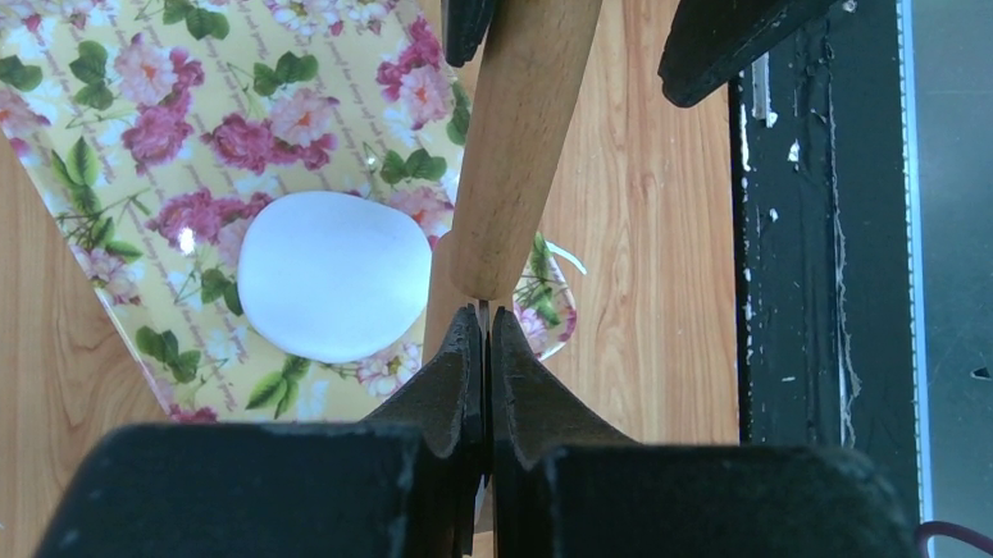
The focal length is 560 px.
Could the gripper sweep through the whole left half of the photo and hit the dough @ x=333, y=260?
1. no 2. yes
2
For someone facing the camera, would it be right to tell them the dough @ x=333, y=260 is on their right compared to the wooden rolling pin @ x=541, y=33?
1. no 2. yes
2
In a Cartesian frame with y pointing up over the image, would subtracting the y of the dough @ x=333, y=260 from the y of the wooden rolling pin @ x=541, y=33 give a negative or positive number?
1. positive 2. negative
1
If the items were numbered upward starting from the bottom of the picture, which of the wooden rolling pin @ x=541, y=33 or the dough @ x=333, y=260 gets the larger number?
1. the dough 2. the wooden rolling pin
2
